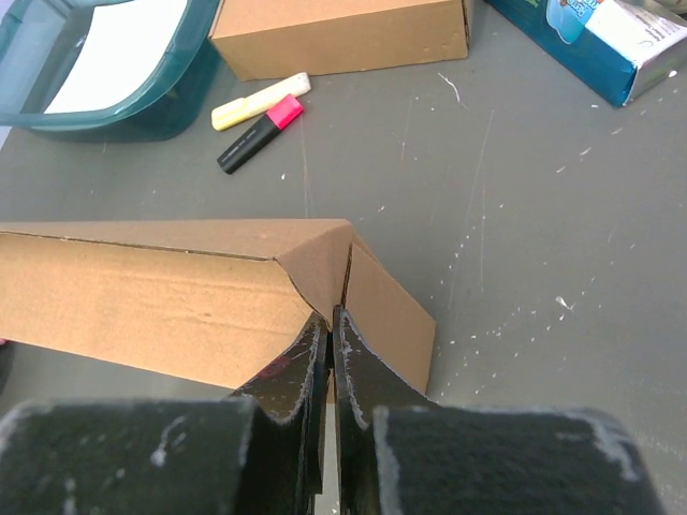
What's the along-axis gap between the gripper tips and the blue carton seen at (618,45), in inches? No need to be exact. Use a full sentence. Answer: Measured along the approach axis, the fingertips are short of the blue carton seen at (618,45) by 9 in.
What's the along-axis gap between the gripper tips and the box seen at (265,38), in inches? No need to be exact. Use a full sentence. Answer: Measured along the approach axis, the fingertips are short of the box seen at (265,38) by 14 in.
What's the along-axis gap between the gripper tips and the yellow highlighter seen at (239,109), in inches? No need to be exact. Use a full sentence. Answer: Measured along the approach axis, the fingertips are short of the yellow highlighter seen at (239,109) by 13 in.
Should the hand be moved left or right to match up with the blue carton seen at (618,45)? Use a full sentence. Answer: Relative to the end effector, the blue carton seen at (618,45) falls on the right.
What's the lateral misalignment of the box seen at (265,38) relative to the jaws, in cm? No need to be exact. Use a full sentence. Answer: With respect to the gripper tips, the lateral displacement of the box seen at (265,38) is 7 cm to the left.
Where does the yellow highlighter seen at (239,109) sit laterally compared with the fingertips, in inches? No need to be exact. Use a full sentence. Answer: The side-to-side move that centers the gripper on the yellow highlighter seen at (239,109) is 4 in to the left.
